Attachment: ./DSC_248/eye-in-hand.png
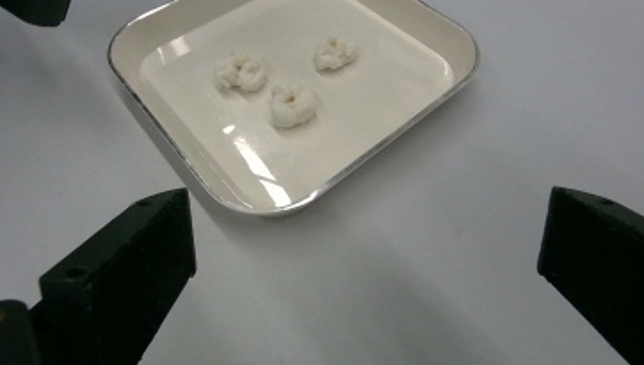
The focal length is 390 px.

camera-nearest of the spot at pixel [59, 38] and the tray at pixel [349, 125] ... the tray at pixel [349, 125]
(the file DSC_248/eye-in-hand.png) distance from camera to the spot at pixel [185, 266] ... 8.8 centimeters
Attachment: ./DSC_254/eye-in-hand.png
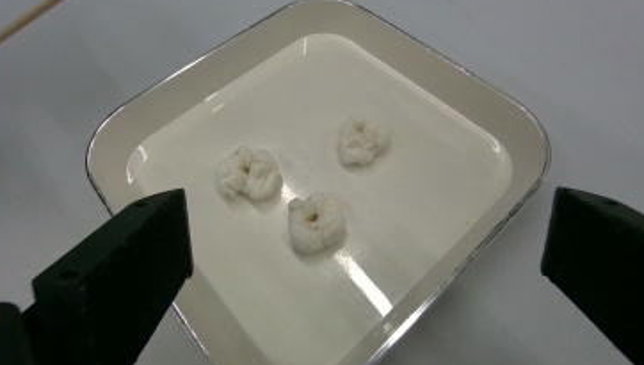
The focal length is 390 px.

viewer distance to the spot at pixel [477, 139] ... 16.9 centimeters
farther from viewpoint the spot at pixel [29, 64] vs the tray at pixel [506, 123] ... the spot at pixel [29, 64]
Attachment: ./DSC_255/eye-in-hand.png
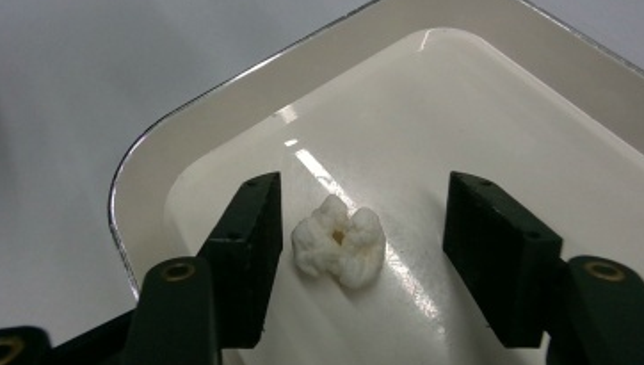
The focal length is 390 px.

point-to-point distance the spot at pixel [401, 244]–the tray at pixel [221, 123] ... 7.2 centimeters
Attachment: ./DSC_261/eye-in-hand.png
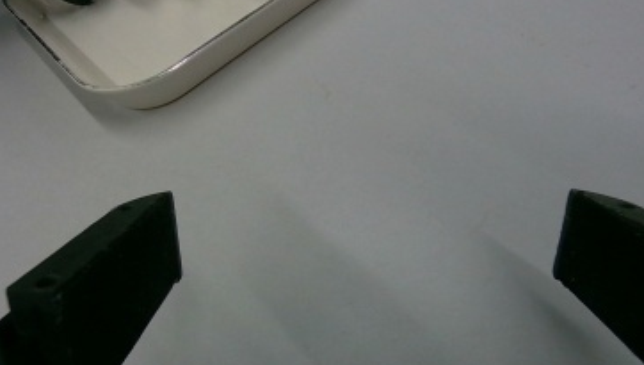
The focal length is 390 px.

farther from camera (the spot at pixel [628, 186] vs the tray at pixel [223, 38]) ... the tray at pixel [223, 38]
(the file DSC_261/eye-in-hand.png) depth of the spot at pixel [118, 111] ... 17.0 centimeters
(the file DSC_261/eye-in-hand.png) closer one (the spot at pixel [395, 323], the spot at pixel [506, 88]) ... the spot at pixel [395, 323]
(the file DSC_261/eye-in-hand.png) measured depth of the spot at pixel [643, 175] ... 11.9 centimeters
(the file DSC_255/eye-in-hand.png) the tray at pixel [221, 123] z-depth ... 13.3 centimeters
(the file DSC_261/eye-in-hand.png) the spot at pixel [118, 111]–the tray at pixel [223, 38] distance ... 5.8 centimeters
